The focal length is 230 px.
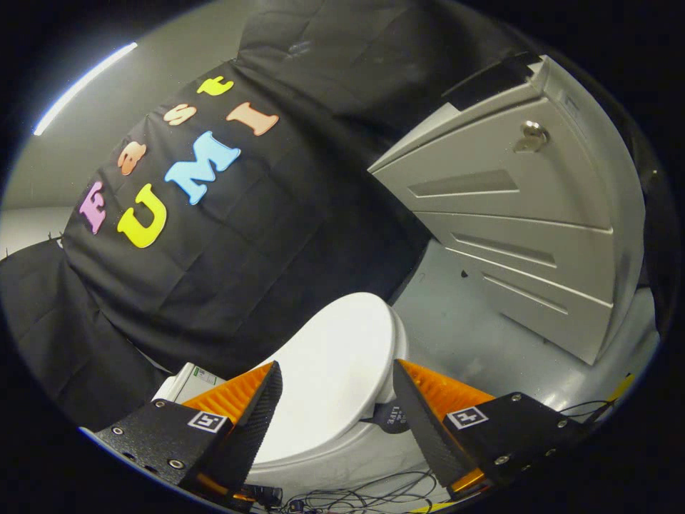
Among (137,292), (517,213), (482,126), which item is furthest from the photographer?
(137,292)

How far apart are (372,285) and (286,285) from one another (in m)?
0.452

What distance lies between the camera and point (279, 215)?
1.079 meters

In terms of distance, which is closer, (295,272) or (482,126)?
(482,126)

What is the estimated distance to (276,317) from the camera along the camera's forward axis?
3.555 feet

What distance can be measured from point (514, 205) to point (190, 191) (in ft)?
4.110

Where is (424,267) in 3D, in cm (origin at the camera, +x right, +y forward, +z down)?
(46.3, 125.6, 6.3)

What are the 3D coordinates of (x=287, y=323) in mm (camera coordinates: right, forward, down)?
(-275, 1099, 380)

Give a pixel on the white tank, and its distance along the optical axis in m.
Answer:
(191,383), 0.413 m

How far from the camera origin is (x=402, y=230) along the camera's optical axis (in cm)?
127.8

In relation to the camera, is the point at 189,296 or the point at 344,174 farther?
the point at 344,174

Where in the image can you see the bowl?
[327,456]

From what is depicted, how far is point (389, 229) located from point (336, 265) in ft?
1.230

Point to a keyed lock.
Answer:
(532, 135)

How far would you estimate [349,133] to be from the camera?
1063 millimetres

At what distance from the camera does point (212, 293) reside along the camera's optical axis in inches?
39.24

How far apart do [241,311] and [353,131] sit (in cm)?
118.0

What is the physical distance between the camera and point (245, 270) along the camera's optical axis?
1.042m

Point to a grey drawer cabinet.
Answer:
(512,213)

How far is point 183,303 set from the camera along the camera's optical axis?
0.954 metres

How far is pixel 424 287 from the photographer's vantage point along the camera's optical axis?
1.140 metres
